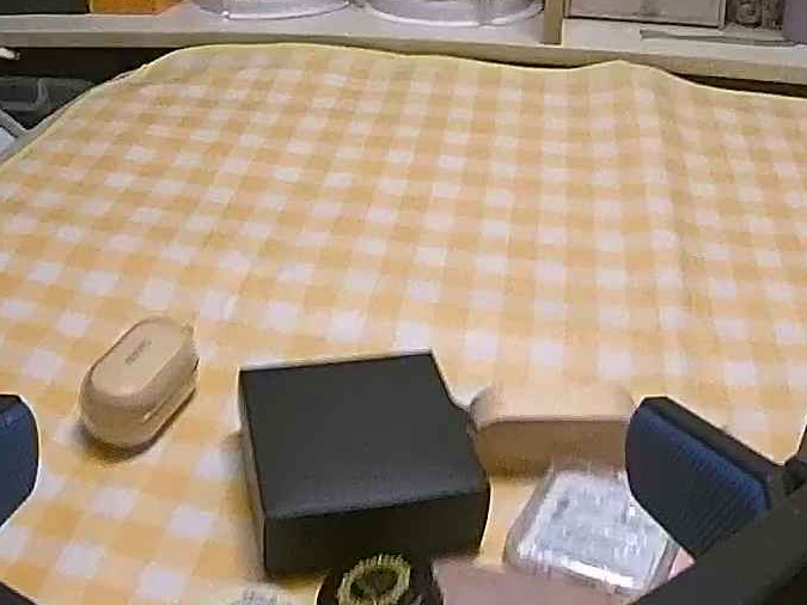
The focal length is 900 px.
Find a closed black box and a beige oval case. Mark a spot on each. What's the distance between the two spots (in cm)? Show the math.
Closed black box: pixel (359, 458), depth ≈ 37.7 cm
Beige oval case: pixel (139, 383), depth ≈ 42.3 cm
Offset across the image ≈ 10.9 cm
Depth offset = 42.3 - 37.7 = 4.6 cm
Distance = √(offset across the image² + depth offset²) = √(10.9² + 4.6²) = 11.8 cm
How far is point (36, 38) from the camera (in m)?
0.927
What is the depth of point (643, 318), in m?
0.516
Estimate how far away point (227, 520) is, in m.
0.391
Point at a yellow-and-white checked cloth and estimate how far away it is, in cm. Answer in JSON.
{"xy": [573, 208], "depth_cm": 61.5}
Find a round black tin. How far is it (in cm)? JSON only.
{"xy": [376, 594], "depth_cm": 32.6}
